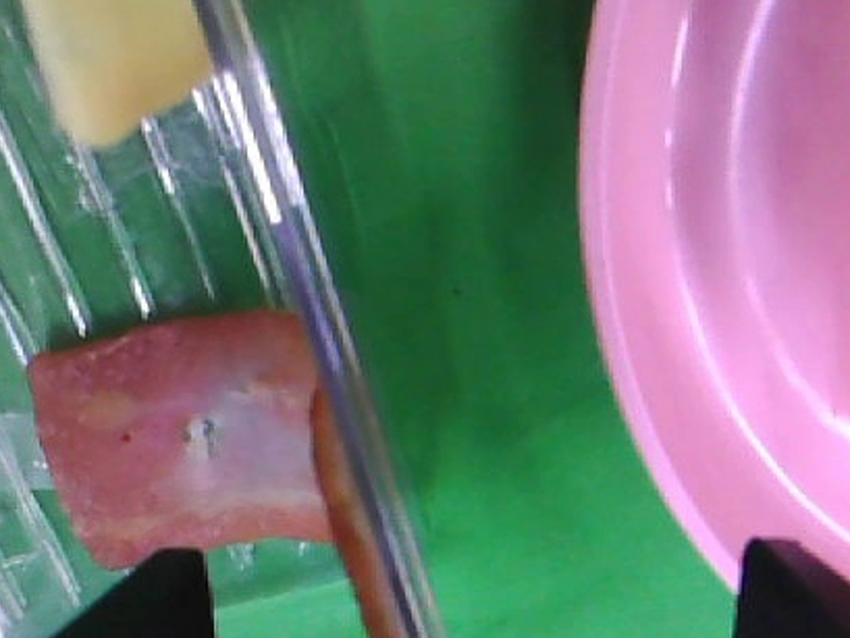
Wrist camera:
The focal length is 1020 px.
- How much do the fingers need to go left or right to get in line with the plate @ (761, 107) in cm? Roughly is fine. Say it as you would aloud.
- right by four centimetres
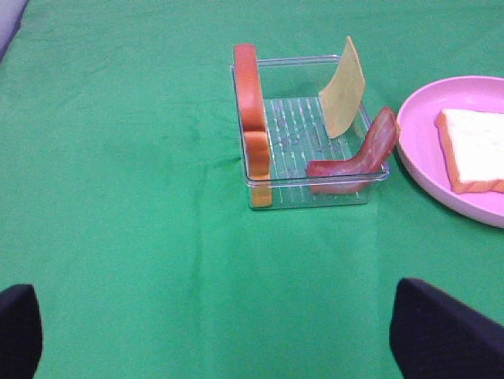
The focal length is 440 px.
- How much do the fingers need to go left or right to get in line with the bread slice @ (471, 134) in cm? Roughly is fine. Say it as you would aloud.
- right by twenty-seven centimetres
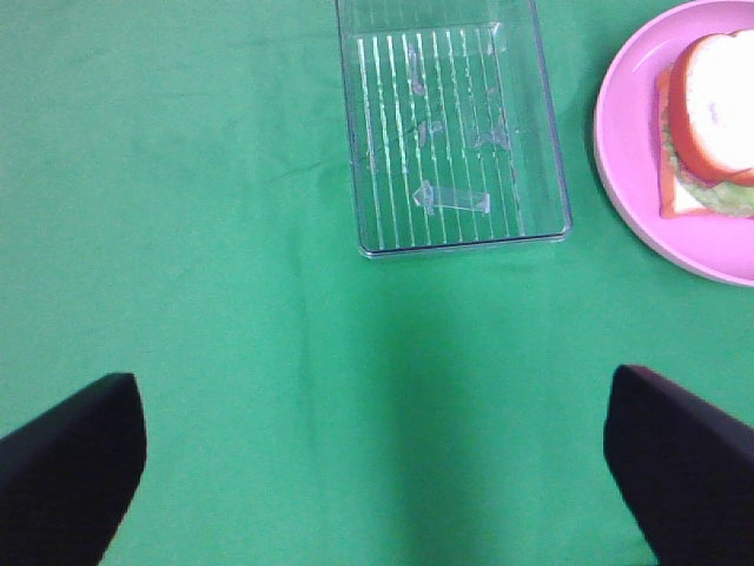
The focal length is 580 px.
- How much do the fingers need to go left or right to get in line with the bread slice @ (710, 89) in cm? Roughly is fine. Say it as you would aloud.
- right by twenty-two centimetres
